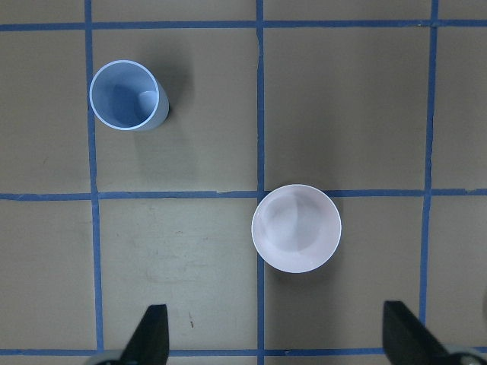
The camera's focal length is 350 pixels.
Could you estimate how far the pale pink bowl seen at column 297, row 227 is from the camera?
=> Roughly 508 millimeters.
For this frame, decide whether the end effector is aligned with the pale pink bowl to within 50 millimeters. (yes/no)
=> No.
